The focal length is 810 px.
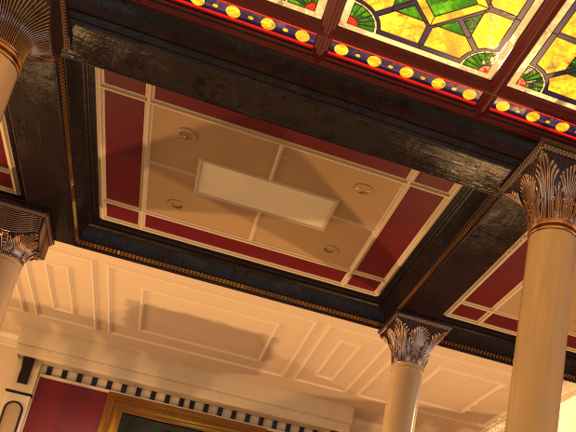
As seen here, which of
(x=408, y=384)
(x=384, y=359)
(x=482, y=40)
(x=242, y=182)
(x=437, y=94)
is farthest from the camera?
(x=384, y=359)

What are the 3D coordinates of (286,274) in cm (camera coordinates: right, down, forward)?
(-2, 63, 907)

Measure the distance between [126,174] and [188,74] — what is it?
2.16 meters

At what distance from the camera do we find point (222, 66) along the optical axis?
20.0ft

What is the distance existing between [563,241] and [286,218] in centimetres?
314

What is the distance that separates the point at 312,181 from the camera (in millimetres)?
7526

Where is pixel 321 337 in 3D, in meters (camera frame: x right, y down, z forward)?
(0.44, 1.58, 10.70)

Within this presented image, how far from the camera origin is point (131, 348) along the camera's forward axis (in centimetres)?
1256

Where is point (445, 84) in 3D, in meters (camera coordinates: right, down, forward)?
(1.12, -0.92, 6.11)

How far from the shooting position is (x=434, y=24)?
18.7 feet

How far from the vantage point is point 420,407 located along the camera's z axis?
12337 millimetres

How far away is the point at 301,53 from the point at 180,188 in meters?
2.42

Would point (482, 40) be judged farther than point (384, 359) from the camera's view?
No

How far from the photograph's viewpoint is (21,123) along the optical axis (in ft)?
23.5

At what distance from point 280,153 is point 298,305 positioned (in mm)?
2380

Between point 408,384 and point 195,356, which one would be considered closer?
point 408,384

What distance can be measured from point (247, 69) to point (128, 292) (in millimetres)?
5343

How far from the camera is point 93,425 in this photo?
12.4 metres

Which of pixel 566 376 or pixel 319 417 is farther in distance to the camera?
pixel 319 417

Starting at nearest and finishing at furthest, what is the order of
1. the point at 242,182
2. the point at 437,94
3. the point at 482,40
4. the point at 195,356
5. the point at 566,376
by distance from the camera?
the point at 482,40
the point at 437,94
the point at 242,182
the point at 566,376
the point at 195,356

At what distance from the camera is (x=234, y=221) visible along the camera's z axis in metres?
8.40

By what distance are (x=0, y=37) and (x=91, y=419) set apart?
8125 millimetres

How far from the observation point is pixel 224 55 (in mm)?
6118
